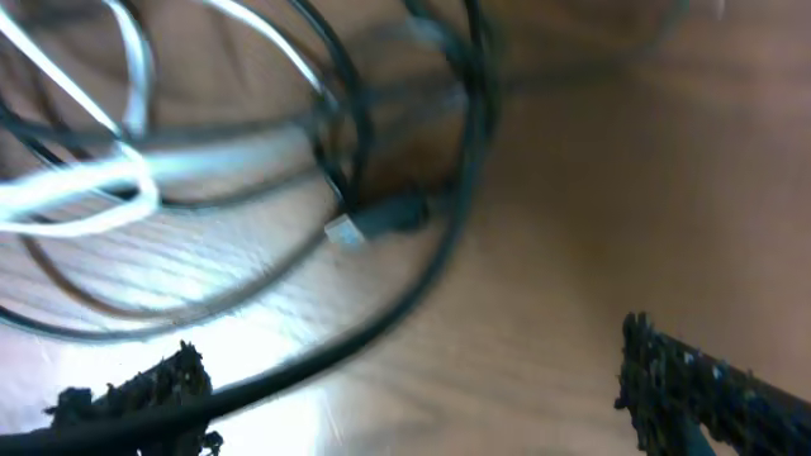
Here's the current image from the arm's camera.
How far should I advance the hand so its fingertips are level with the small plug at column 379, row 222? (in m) Approximately 0.088 metres.
